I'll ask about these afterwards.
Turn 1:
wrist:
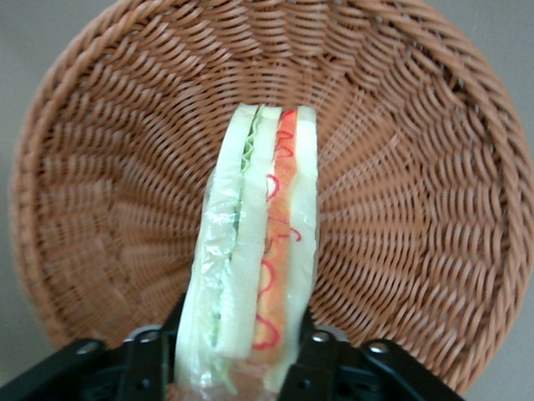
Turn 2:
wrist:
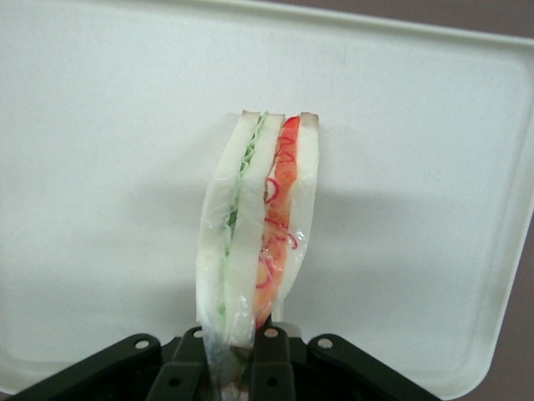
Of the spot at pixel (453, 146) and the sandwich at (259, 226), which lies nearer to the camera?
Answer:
Of the spot at pixel (453, 146) and the sandwich at (259, 226), nearest the camera position is the sandwich at (259, 226).
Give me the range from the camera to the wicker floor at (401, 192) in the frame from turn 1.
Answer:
Seen from the camera, the wicker floor at (401, 192) in the frame from turn 1 lies at a depth of 21.9 centimetres.
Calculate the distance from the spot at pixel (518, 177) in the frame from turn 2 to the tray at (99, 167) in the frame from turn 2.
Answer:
The tray at (99, 167) in the frame from turn 2 lies at a distance from the spot at pixel (518, 177) in the frame from turn 2 of about 28.3 centimetres.
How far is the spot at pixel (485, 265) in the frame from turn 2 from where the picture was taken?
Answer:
The spot at pixel (485, 265) in the frame from turn 2 sits 24.0 centimetres from the camera.
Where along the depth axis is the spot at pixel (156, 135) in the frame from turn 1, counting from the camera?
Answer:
Along the camera's viewing axis, the spot at pixel (156, 135) in the frame from turn 1 is 22.2 centimetres out.
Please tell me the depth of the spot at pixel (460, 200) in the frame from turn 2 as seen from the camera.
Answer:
The spot at pixel (460, 200) in the frame from turn 2 lies at roughly 22.7 centimetres from the camera.
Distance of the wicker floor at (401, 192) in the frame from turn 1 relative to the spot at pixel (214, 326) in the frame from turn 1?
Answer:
The actual distance between the spot at pixel (214, 326) in the frame from turn 1 and the wicker floor at (401, 192) in the frame from turn 1 is close to 15.7 centimetres.
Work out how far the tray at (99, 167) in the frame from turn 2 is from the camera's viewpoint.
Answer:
The camera sees the tray at (99, 167) in the frame from turn 2 at a depth of 20.5 centimetres.
